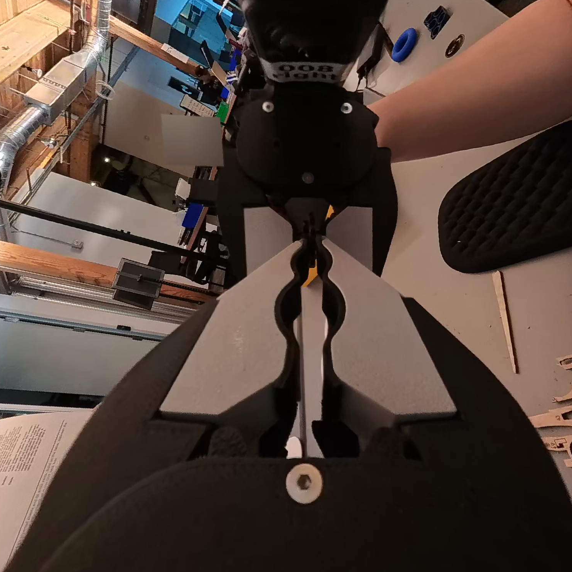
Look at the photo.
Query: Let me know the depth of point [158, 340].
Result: 4.32 m
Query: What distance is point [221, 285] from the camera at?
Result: 3.44 m
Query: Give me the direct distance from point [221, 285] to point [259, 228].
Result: 3.34 m
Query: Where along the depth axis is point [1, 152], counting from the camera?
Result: 3.57 m
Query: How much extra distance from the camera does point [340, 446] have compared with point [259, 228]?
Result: 0.26 m
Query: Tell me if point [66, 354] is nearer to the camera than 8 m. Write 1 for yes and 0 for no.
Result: 1
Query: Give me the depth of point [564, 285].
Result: 0.25 m
